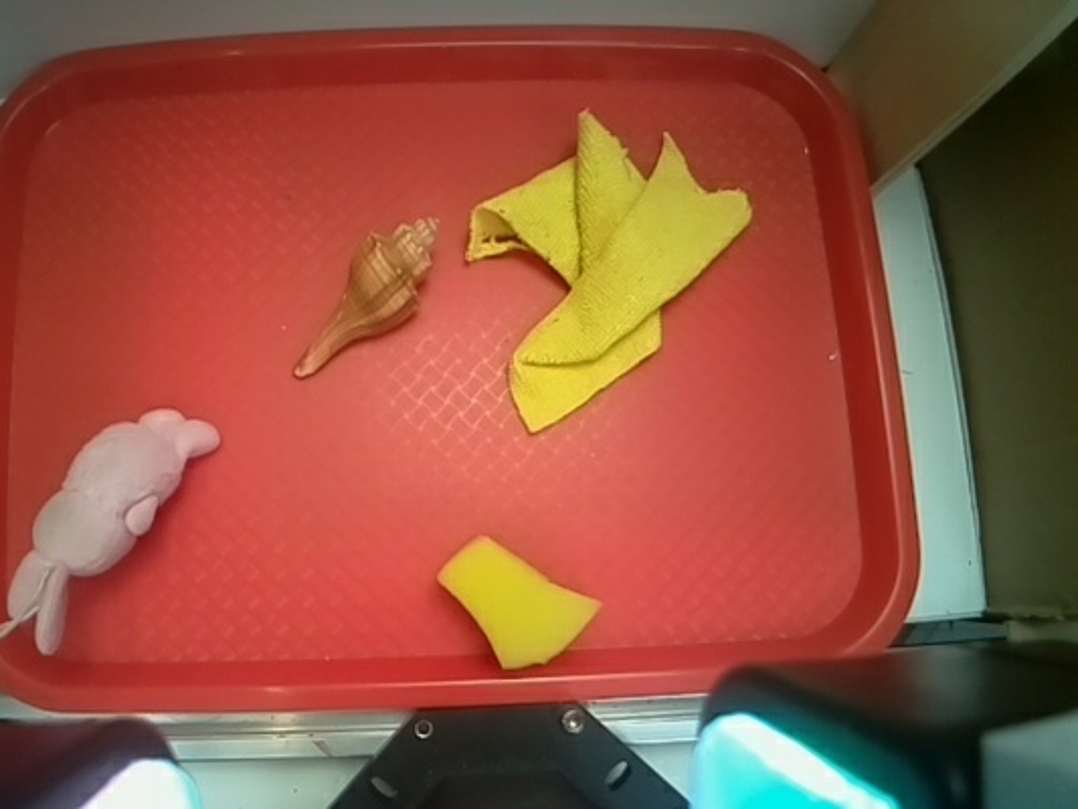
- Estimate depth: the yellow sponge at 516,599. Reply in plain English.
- The estimated depth of the yellow sponge at 516,599 from the camera is 26.9 cm.
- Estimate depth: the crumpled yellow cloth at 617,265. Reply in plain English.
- The estimated depth of the crumpled yellow cloth at 617,265 from the camera is 30.3 cm.
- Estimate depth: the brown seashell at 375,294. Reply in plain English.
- The estimated depth of the brown seashell at 375,294 from the camera is 29.1 cm.
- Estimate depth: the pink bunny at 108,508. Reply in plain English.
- The estimated depth of the pink bunny at 108,508 from the camera is 26.0 cm.
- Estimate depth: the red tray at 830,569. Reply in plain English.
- The estimated depth of the red tray at 830,569 from the camera is 31.1 cm.
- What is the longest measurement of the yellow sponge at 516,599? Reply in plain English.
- At its longest, the yellow sponge at 516,599 measures roughly 6.0 cm.
